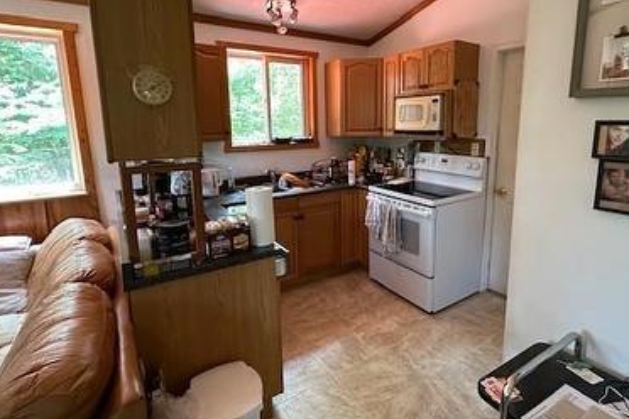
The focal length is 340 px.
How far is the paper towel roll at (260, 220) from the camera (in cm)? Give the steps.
Edge pixels: (258, 186), (262, 247)
Physical span ≈ 31.3 cm
Span in the image = √((262 - 258)² + (247 - 186)²) = 61 px
Distance = focal length × physical span / span in the image = 340 × 31.3 / 61 = 174.5 cm
